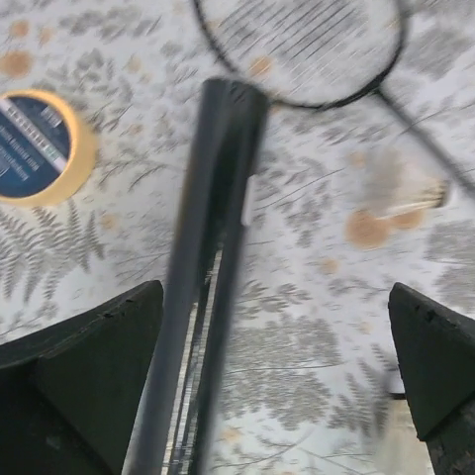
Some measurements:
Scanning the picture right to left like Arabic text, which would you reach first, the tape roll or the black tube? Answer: the black tube
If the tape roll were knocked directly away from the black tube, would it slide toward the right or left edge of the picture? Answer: left
